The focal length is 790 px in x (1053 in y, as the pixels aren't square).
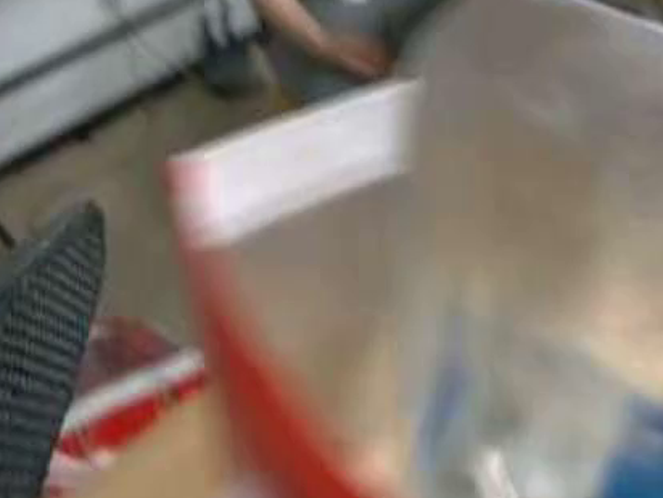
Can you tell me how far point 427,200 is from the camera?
414mm

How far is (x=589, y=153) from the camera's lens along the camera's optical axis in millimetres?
380

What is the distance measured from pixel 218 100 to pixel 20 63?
0.677 metres

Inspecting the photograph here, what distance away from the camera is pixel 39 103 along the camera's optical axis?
267.1 cm

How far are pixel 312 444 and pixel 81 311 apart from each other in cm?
13.1

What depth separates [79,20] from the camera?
270.1 centimetres

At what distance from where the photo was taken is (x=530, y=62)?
383 millimetres

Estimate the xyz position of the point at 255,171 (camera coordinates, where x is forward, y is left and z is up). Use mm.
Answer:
(366, 35, 27)

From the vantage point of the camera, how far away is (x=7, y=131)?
2.624 m

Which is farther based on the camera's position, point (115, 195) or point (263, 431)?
point (115, 195)

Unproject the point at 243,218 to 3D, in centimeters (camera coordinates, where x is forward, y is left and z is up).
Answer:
(36.4, 4.0, 1.1)

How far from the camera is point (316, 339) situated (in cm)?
40.4

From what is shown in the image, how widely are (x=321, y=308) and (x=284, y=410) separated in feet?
0.516

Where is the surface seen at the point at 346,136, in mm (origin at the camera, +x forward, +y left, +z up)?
(377, -8, 41)

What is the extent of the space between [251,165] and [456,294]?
0.140 m

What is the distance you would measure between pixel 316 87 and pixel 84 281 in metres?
1.723

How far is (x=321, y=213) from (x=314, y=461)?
0.158m

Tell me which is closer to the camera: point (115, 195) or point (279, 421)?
point (279, 421)

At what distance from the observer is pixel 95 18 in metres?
2.736

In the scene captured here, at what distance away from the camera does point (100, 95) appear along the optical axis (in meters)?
2.819
